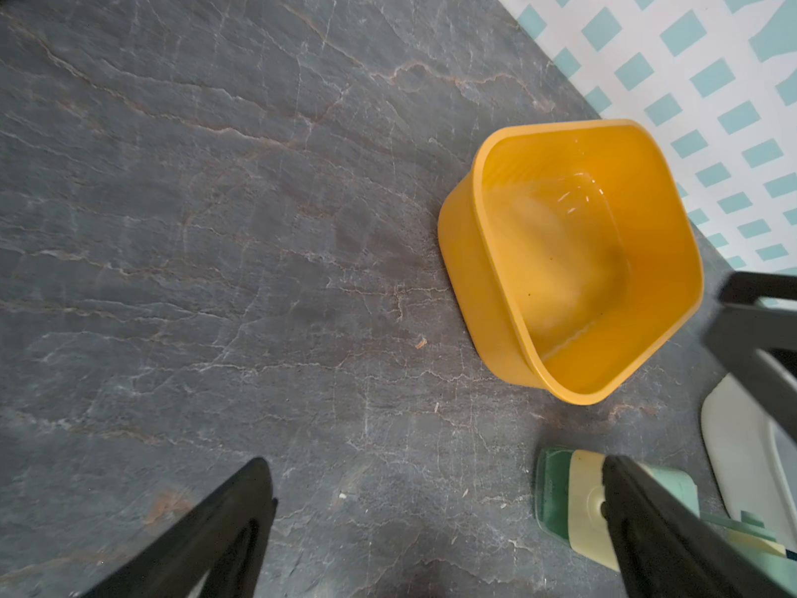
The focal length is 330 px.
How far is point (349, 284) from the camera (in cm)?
20.1
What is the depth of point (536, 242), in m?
0.29
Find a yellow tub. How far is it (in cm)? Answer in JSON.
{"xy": [567, 241], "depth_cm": 30.9}
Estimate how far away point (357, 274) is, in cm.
20.4
